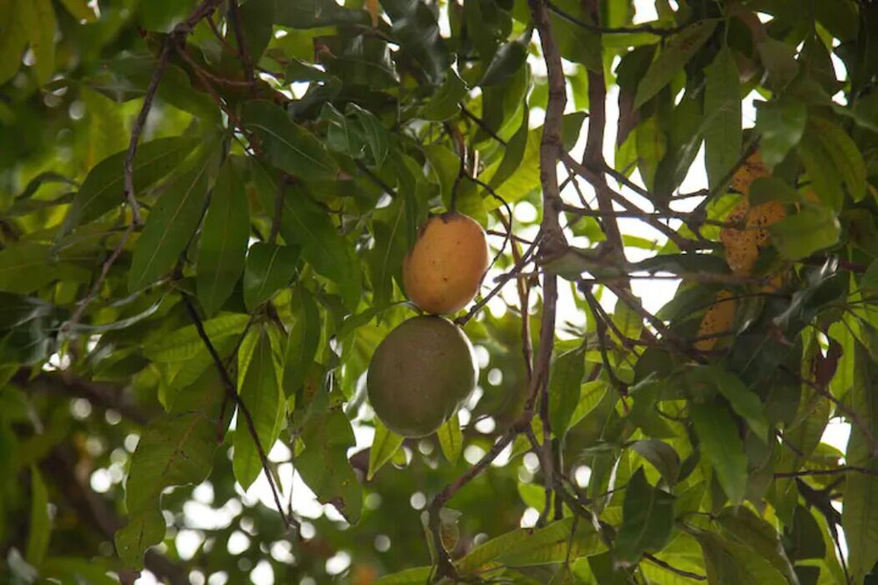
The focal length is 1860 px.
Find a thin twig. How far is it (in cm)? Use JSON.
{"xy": [239, 403], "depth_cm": 149.7}
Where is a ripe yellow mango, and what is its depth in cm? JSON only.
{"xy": [446, 263], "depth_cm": 147.7}
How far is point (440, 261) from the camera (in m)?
1.48
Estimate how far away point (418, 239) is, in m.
1.50
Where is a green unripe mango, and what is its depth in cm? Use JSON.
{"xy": [421, 375], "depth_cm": 142.7}
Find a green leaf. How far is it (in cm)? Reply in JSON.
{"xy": [169, 463], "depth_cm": 147.8}
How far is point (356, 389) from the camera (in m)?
1.72
